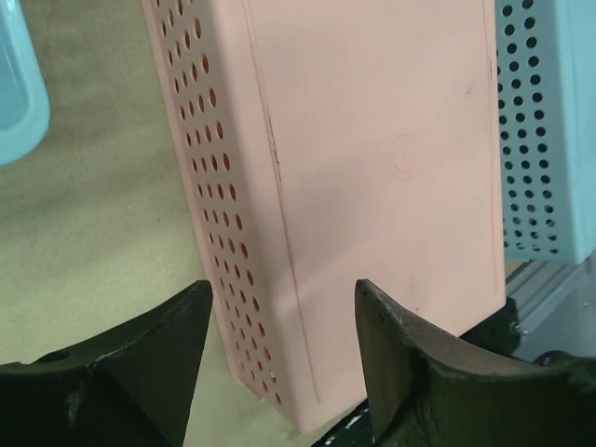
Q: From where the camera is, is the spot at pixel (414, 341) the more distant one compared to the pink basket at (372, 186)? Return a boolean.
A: False
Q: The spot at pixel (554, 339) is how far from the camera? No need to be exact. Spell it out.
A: Fifty-one centimetres.
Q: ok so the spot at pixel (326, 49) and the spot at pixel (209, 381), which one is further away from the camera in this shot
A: The spot at pixel (209, 381).
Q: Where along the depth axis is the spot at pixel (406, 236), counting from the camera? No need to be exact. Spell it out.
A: Twenty-one centimetres.
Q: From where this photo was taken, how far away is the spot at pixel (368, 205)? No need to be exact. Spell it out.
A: Nineteen centimetres.
